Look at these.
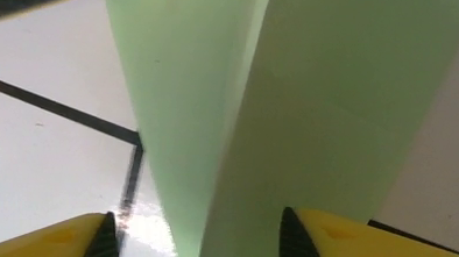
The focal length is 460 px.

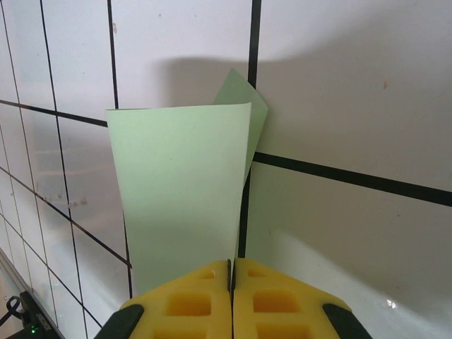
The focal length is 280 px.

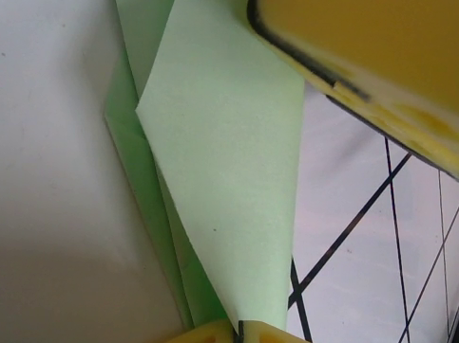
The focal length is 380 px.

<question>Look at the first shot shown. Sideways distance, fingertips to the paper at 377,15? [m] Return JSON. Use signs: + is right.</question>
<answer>{"right_m": 0.042}</answer>
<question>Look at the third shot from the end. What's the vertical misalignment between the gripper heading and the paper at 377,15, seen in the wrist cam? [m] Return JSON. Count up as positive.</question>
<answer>{"up_m": 0.035}</answer>
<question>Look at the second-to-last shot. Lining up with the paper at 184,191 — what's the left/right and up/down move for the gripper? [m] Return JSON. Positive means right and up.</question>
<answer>{"right_m": -0.020, "up_m": 0.010}</answer>
